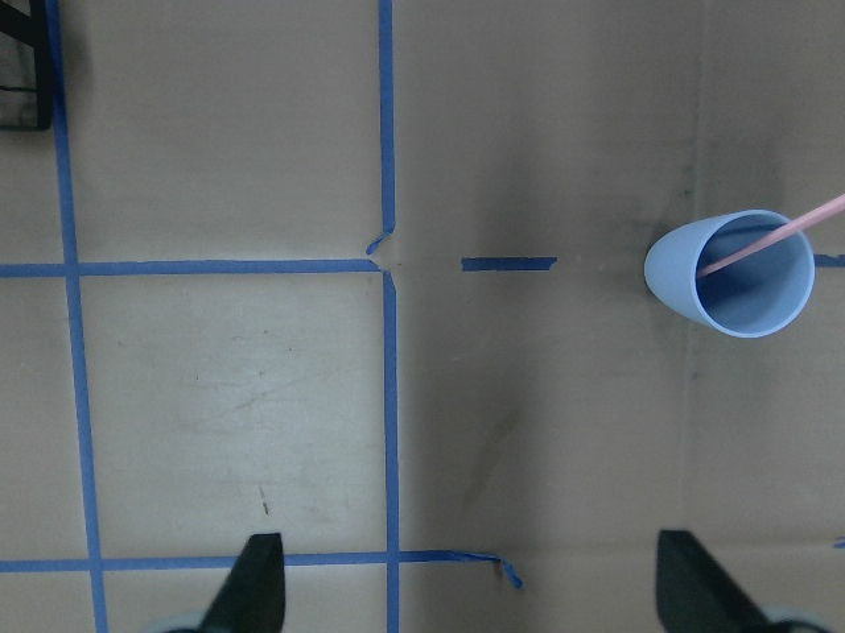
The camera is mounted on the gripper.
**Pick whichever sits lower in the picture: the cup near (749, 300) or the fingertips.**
The fingertips.

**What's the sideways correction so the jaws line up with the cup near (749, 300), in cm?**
Right: 21.5 centimetres.

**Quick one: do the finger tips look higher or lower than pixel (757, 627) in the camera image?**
Higher.

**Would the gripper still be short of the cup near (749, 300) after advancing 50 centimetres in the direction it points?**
Nope.

